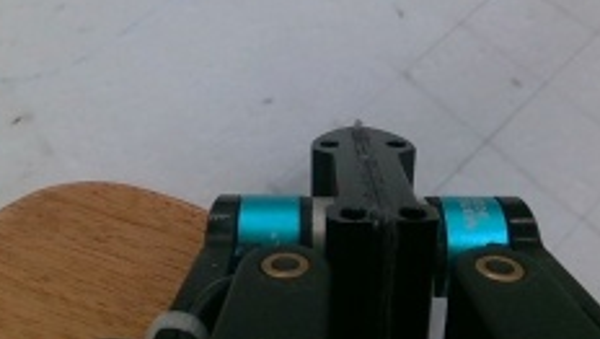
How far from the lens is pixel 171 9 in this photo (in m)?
0.143

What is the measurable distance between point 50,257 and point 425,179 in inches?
3.01

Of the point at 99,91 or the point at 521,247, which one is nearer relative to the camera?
the point at 521,247

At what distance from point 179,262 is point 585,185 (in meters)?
0.081

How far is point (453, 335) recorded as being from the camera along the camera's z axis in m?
0.069

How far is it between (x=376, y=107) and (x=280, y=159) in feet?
0.080

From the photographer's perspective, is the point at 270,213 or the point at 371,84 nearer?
the point at 270,213

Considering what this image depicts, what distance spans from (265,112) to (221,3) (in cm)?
3.5

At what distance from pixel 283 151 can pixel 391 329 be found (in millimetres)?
56

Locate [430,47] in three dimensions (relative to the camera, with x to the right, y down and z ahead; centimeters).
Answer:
(3.1, -2.9, 13.1)

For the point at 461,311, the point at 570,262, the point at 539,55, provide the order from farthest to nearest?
1. the point at 539,55
2. the point at 570,262
3. the point at 461,311

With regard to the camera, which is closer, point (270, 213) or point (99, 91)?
point (270, 213)

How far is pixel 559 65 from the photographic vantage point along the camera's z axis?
0.125m

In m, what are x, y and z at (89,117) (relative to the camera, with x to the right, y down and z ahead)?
(-0.049, -0.012, 0.131)

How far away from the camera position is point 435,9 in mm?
135

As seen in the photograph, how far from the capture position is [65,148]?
0.128m

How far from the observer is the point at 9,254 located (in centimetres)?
11.1

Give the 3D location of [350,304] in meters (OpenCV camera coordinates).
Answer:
(0.007, 0.018, 0.075)

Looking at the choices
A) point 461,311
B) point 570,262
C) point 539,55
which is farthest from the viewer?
point 539,55

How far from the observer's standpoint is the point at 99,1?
146 millimetres

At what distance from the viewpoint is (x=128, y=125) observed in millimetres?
129

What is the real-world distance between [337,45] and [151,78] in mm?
45

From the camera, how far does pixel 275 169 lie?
12.1cm
